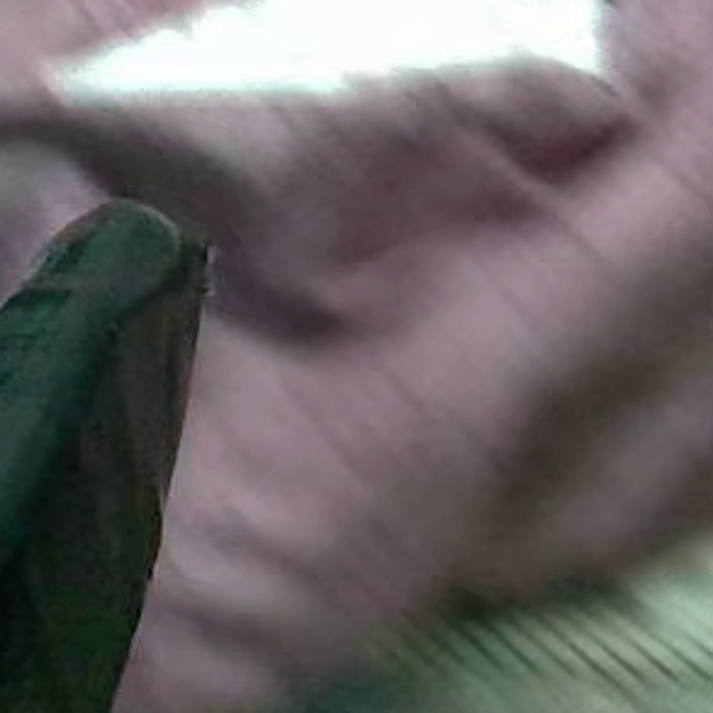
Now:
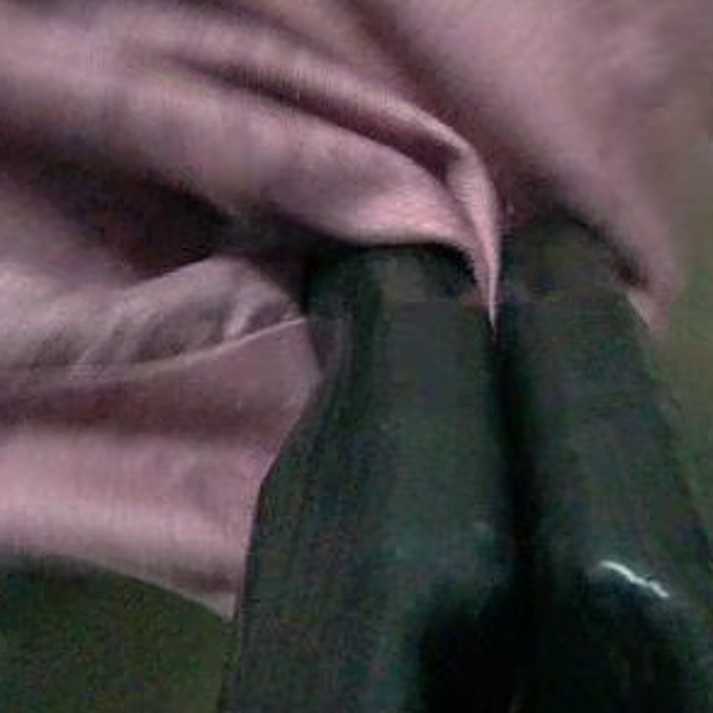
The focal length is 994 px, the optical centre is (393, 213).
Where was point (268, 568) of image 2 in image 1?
on the gripper
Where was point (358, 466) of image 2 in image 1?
on the gripper
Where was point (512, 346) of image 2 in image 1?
on the gripper
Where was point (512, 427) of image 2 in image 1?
on the gripper
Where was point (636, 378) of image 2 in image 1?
on the gripper
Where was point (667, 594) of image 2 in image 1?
on the gripper
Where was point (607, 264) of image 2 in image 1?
on the gripper
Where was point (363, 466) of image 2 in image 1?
on the gripper
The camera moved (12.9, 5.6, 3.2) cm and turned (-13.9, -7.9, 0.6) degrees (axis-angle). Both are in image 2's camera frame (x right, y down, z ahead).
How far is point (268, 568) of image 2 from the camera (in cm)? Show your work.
In image 1: it moves with the camera, so can't triangulate
Depth by eye ≈ 6.0 cm
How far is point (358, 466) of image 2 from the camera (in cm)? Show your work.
In image 1: it moves with the camera, so can't triangulate
Depth by eye ≈ 6.4 cm
